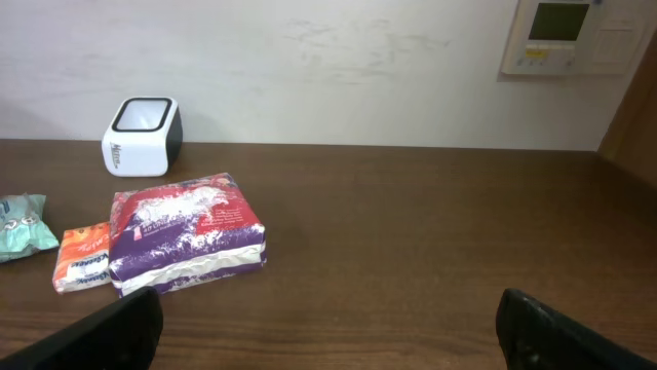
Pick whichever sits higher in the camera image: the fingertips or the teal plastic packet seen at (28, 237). In the camera image, the teal plastic packet seen at (28, 237) appears higher than the fingertips.
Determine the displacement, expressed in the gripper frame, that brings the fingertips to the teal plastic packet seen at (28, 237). The gripper should go 277 mm to the left, 102 mm down and 184 mm forward.
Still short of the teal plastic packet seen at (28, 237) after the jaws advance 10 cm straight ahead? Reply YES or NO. YES.
